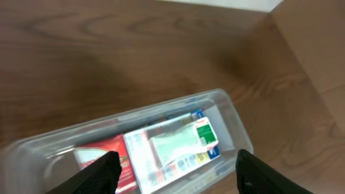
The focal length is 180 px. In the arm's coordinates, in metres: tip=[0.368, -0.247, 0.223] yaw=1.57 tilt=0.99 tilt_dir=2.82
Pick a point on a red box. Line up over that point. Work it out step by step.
Red box: pixel (117, 145)
Spot straight below the gripper: (109, 175)
Offset right in the picture: about 0.000 m
Offset up in the picture: about 0.040 m
Picture right, in the arm's axes = (cos(yaw), sin(yaw)) = (cos(1.57), sin(1.57)) = (0.001, 1.000)
Picture up, in the arm's axes = (-sin(yaw), cos(yaw)) = (-1.000, 0.001)
Move = offset right * picture right + offset up * picture up = 0.000 * (0.001, 1.000) + 0.040 * (-1.000, 0.001) = (-0.040, 0.000) m
New position = tip + move = (0.368, -0.247) + (-0.040, 0.000) = (0.328, -0.247) m
Distance to move = sqrt((-0.040)^2 + 0.000^2) = 0.040 m
Lined up already (within 0.02 m)? 0.040 >= 0.02, so no
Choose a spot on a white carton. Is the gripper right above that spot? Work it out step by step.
White carton: pixel (172, 145)
Spot straight below the gripper: (109, 175)
Offset right in the picture: about 0.084 m
Offset up in the picture: about 0.045 m
Picture right, in the arm's axes = (cos(yaw), sin(yaw)) = (cos(1.57), sin(1.57)) = (0.001, 1.000)
Picture up, in the arm's axes = (-sin(yaw), cos(yaw)) = (-1.000, 0.001)
Move = offset right * picture right + offset up * picture up = 0.084 * (0.001, 1.000) + 0.045 * (-1.000, 0.001) = (-0.045, 0.084) m
New position = tip + move = (0.368, -0.247) + (-0.045, 0.084) = (0.323, -0.163) m
Distance to move = sqrt((-0.045)^2 + 0.084^2) = 0.095 m
Lined up (within 0.02 m)? 0.095 >= 0.02, so no
